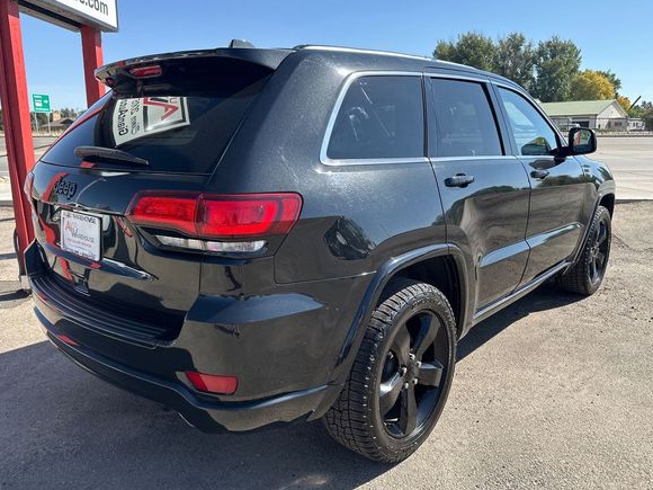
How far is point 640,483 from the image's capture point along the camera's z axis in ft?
7.75

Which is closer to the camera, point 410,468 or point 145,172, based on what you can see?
point 145,172

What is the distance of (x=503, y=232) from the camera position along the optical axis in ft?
10.3

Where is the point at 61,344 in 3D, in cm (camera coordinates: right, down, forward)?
(-121, 45, 241)

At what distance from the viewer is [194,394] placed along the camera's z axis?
75.2 inches

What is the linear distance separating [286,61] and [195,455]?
73.0 inches

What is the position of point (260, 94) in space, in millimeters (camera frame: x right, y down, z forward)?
(-249, -571, 1994)

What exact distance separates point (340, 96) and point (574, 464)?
78.7 inches

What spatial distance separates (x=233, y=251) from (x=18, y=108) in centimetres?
363

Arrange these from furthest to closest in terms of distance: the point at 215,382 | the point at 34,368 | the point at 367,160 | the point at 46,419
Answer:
the point at 34,368
the point at 46,419
the point at 367,160
the point at 215,382

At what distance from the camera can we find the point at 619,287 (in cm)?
509

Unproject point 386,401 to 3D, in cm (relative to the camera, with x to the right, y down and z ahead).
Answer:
(27, 70, 239)

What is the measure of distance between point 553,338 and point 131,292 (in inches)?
122

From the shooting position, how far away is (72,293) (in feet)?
7.88

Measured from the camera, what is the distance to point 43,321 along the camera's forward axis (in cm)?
255

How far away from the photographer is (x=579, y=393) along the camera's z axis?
3143 mm

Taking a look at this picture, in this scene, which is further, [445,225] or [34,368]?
[34,368]

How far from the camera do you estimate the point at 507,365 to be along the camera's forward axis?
3.49m

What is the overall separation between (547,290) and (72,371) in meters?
4.13

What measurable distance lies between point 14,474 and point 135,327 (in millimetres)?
1034

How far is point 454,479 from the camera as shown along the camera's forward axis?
7.86ft

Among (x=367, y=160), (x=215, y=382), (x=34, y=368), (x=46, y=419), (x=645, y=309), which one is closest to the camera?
(x=215, y=382)

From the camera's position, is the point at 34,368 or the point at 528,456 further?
the point at 34,368
